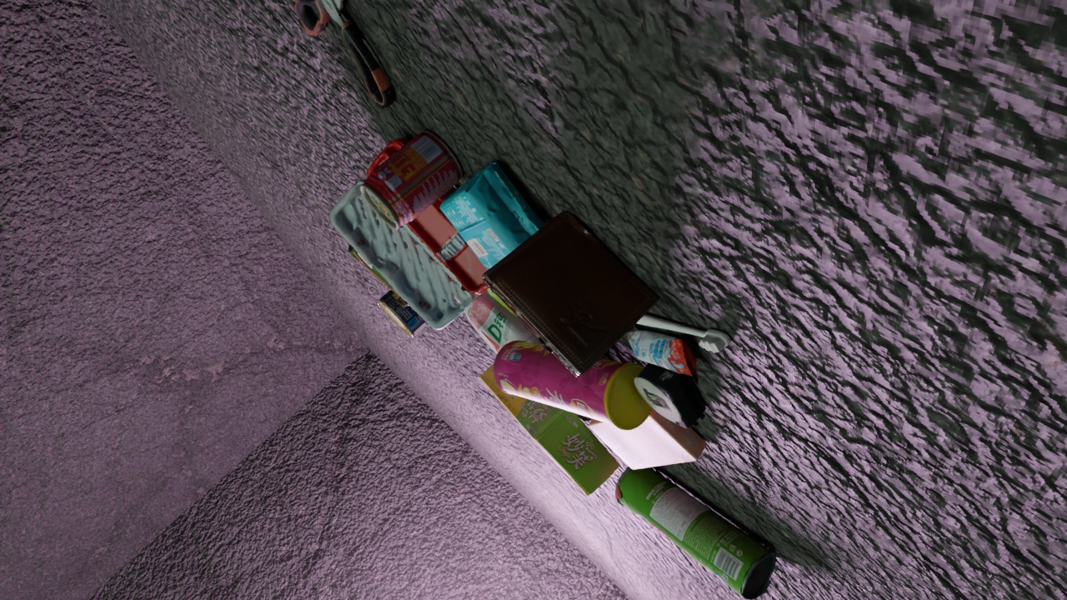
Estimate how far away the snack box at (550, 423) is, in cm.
116.5
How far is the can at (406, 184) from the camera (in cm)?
81.7
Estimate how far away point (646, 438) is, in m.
0.90
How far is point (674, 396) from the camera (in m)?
0.76
